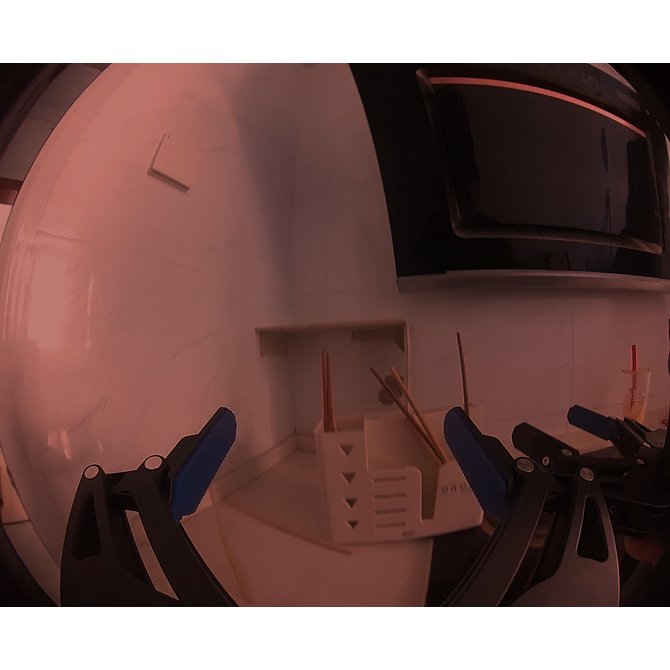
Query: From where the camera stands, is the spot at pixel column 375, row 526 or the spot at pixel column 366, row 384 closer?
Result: the spot at pixel column 375, row 526
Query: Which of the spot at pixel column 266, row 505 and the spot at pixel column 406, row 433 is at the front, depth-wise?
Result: the spot at pixel column 406, row 433
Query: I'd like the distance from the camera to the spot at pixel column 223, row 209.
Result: 0.395 meters
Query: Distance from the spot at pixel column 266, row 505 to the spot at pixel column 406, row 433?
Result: 0.261 meters
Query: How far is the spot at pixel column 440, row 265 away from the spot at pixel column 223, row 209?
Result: 0.411 meters
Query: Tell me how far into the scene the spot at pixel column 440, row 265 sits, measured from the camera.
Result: 0.427 meters
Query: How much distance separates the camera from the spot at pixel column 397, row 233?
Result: 0.435 meters
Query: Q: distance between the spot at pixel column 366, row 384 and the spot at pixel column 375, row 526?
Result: 0.340 meters
